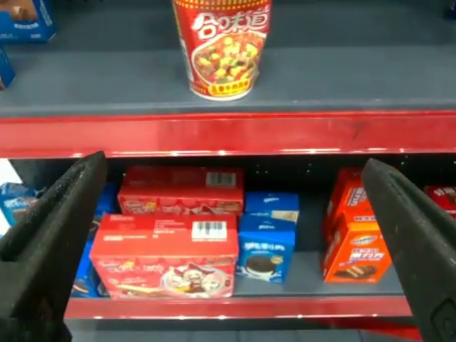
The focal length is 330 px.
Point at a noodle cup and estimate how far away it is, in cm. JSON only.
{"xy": [222, 25], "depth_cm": 26.7}
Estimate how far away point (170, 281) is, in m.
0.573
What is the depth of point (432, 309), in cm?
8.4
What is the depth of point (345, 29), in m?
0.445
